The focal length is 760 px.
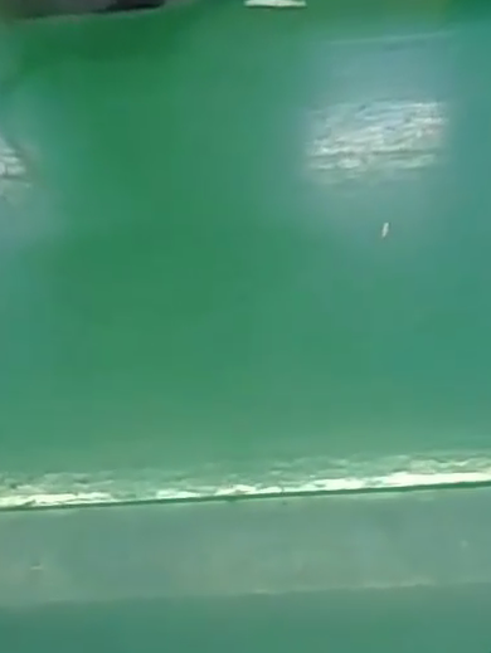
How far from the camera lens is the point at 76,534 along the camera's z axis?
36.9 cm

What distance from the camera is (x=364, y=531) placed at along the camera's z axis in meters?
0.364

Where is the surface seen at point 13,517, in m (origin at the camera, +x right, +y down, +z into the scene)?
(-0.118, 0.099, 0.373)

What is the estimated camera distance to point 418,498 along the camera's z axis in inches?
14.69

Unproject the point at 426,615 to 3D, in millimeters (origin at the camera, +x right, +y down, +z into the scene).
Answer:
(86, 139, 344)

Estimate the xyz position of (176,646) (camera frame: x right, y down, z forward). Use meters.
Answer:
(-0.034, 0.160, 0.355)

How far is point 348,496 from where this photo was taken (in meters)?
0.377

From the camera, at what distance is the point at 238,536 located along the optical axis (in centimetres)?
36.8

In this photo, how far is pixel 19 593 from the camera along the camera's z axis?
1.192 feet

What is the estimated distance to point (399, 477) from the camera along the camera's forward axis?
39.2cm

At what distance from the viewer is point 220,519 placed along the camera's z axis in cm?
37.2

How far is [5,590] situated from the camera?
1.194 ft
